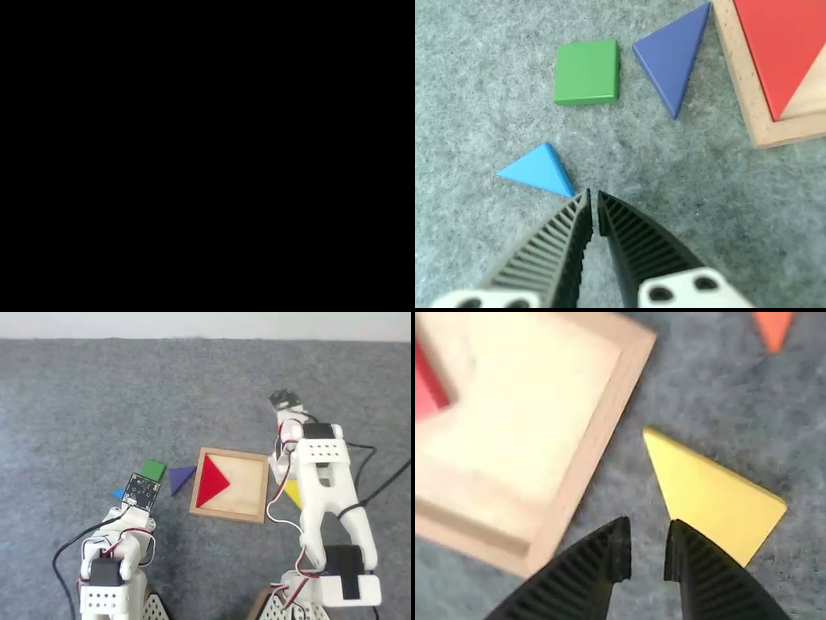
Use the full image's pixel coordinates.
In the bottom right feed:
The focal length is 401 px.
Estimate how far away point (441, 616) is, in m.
0.199
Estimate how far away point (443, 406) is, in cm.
16.1
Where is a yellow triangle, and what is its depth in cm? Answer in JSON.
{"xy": [713, 496], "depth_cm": 17.3}
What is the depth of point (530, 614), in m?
0.087
